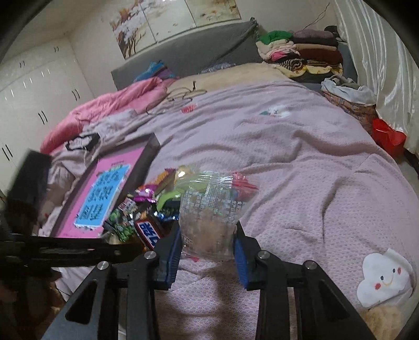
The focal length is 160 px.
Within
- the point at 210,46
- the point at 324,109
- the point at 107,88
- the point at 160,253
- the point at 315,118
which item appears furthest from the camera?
the point at 107,88

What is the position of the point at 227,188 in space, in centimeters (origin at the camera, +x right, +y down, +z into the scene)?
(1.3, 0.4, 10.7)

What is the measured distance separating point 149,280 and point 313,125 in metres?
0.307

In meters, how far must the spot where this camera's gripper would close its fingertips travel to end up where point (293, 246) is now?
0.085

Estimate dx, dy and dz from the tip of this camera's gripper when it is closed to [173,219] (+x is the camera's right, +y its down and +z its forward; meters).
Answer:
(-0.039, 0.005, 0.042)

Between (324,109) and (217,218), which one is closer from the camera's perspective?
(217,218)

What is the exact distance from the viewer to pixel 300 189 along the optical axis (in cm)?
17.5

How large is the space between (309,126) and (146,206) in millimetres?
277

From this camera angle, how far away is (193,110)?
0.489 meters

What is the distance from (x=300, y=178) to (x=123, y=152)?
422mm

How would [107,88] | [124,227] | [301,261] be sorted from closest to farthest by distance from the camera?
[301,261] < [124,227] < [107,88]

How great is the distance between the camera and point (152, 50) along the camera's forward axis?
1.537 m

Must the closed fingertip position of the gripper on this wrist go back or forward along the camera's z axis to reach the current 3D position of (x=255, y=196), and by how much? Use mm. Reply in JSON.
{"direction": "forward", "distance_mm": 59}

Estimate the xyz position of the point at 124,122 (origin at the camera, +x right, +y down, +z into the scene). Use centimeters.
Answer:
(-37.0, -26.6, 60.9)

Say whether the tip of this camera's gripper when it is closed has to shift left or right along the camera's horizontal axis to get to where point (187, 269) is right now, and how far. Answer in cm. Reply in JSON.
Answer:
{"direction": "left", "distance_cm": 2.3}

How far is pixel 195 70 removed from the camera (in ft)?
5.473

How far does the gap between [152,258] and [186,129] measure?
1.130 feet

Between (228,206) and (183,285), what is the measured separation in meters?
0.107

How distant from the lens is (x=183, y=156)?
0.944 feet

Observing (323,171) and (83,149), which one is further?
(83,149)

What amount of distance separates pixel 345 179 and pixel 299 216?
8.9cm

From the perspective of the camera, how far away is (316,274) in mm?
55

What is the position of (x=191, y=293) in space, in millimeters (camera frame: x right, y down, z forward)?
(-17, 112, 133)

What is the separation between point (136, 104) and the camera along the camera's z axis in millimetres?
792

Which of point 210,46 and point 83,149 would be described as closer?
point 83,149

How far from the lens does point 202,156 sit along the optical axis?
0.257 meters

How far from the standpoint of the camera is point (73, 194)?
1.029 ft
